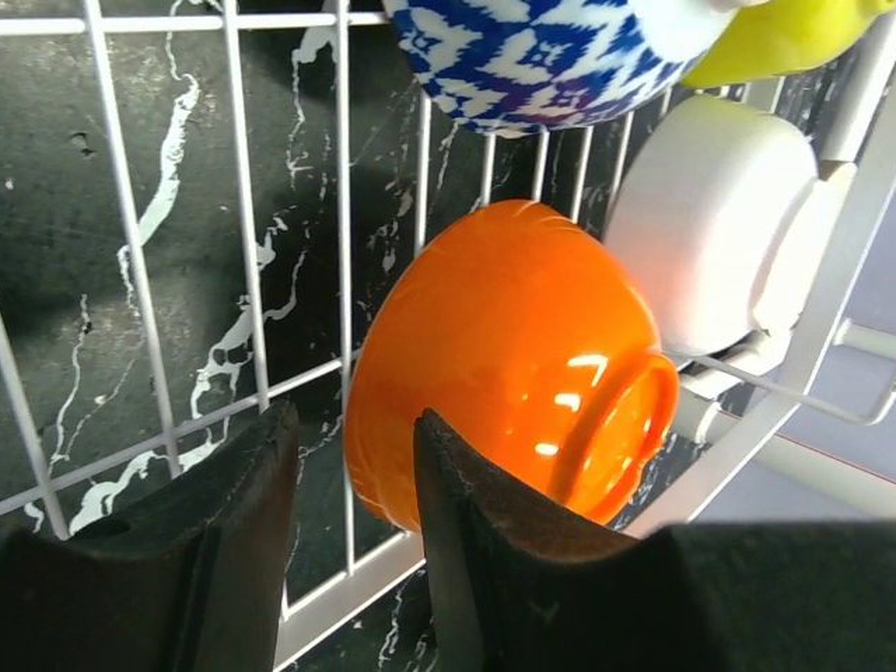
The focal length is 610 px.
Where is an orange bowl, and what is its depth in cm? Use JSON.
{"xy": [511, 342], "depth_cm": 15.1}
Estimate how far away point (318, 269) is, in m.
0.208
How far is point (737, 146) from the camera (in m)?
0.211
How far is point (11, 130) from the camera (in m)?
0.134
